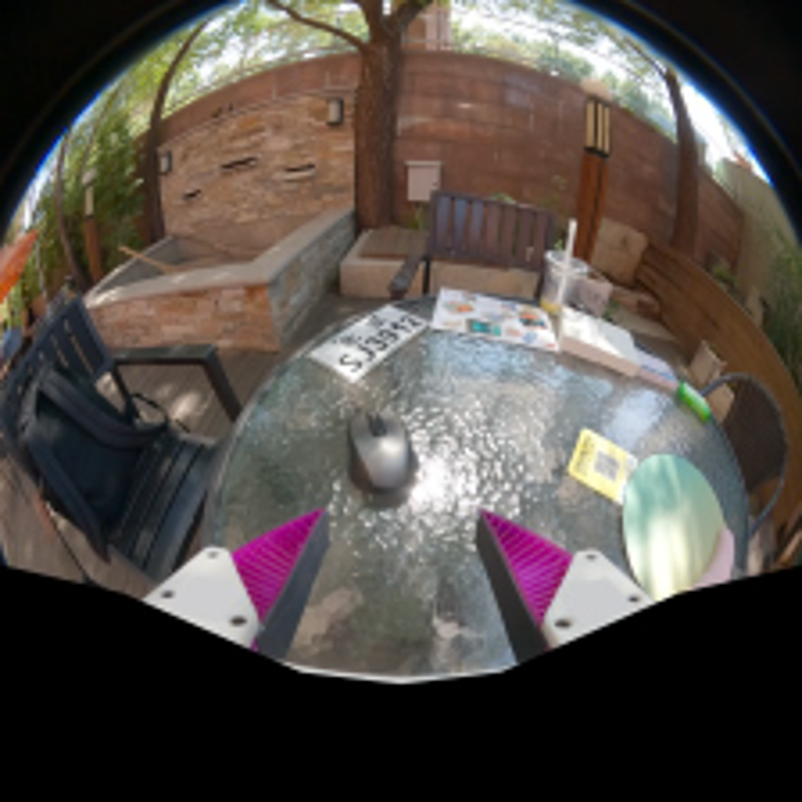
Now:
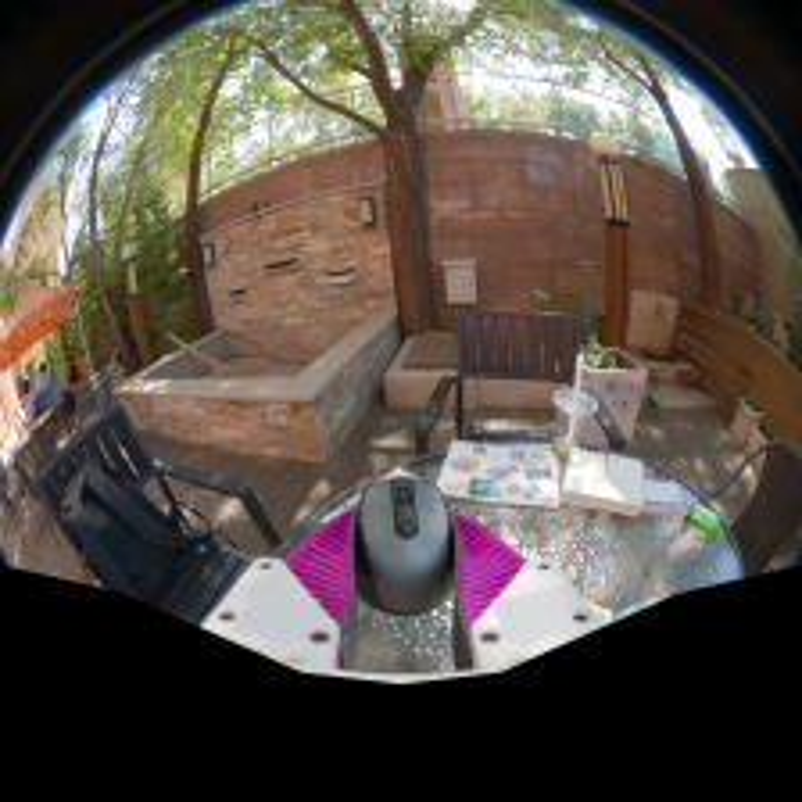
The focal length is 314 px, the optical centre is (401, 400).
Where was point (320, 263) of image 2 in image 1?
[279, 159]
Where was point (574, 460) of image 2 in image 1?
[568, 315]
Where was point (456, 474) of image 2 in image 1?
[451, 314]
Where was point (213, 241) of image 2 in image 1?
[170, 150]
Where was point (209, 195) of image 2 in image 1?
[172, 110]
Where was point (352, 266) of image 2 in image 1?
[312, 162]
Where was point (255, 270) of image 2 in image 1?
[212, 171]
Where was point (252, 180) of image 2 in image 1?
[218, 91]
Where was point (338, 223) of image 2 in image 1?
[302, 122]
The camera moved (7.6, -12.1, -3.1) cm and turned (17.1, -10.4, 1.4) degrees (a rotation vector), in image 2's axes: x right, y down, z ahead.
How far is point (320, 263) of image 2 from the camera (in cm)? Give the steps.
In image 1: (279, 159)
Lens distortion: too large to triangulate
Estimated depth ≈ 306.6 cm
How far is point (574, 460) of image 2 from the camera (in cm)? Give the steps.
In image 1: (568, 315)
Lens distortion: too large to triangulate
Estimated depth ≈ 47.9 cm
